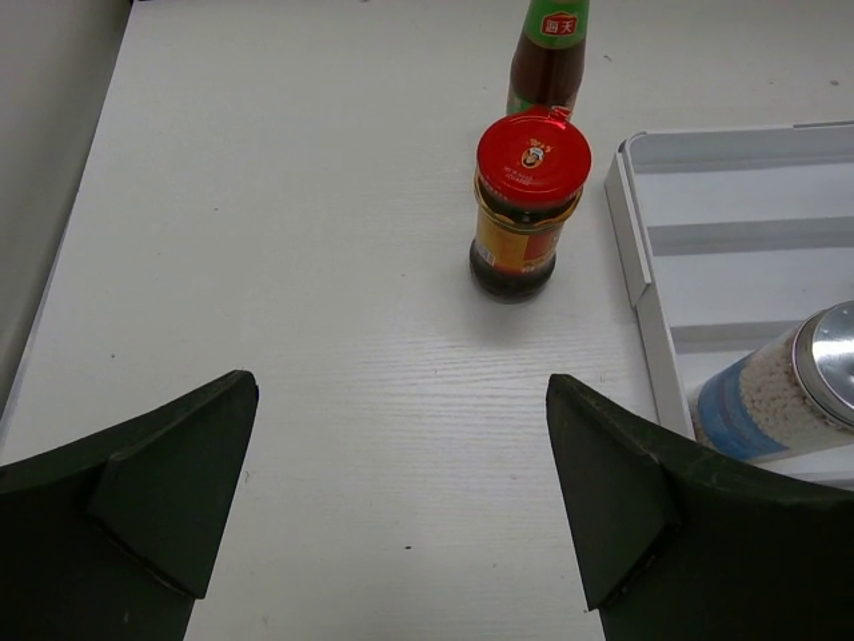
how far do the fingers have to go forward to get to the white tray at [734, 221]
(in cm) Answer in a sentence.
Ignoring sideways offset, the white tray at [734, 221] is ahead of the fingertips along the gripper's pointing direction by 25.0 cm.

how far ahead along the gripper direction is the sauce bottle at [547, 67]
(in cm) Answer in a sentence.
Only counting the approach direction, the sauce bottle at [547, 67] is forward of the fingertip plane by 28.1 cm.

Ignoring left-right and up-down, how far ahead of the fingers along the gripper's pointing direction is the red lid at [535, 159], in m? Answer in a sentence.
The remaining forward travel before the fingers are even with the red lid at [535, 159] is 0.180 m.

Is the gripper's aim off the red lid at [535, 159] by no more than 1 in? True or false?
false

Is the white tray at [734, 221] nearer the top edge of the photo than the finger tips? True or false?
True.

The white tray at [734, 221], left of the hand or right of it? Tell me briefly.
The white tray at [734, 221] lies to the gripper's right.

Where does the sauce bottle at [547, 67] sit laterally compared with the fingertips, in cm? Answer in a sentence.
The lateral move that lines the hand up with the sauce bottle at [547, 67] is 9.3 cm right.

